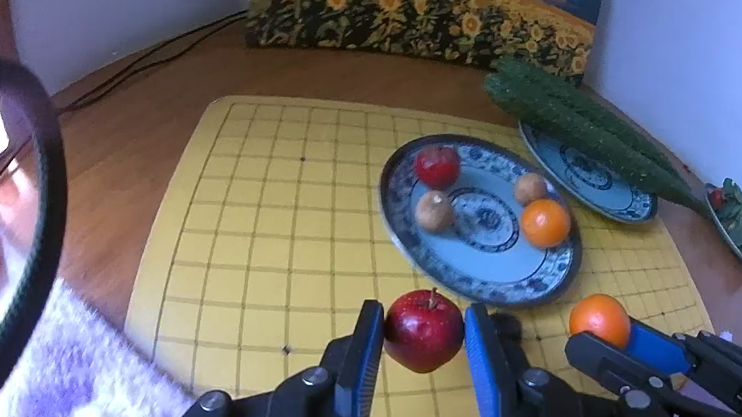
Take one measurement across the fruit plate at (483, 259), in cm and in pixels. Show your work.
Real size ≈ 14.5 cm
Edge pixels: (388, 160), (571, 280)
Apparent size = sqrt((571 - 388)^2 + (280 - 160)^2) = 219 px
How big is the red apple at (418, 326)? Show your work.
Real size ≈ 3.0 cm
Edge pixels: (391, 306), (455, 354)
Apparent size = sqrt((455 - 391)^2 + (354 - 306)^2) = 80 px
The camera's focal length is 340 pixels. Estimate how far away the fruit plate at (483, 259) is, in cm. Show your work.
Depth = focal length * real size / apparent size = 340 * 14.5 / 219 = 22.5 cm
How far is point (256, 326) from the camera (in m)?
0.149
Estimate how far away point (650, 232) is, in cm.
29.6
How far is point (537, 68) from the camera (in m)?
0.319
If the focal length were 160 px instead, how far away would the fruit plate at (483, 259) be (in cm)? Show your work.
Depth = focal length * real size / apparent size = 160 * 14.5 / 219 = 10.6 cm
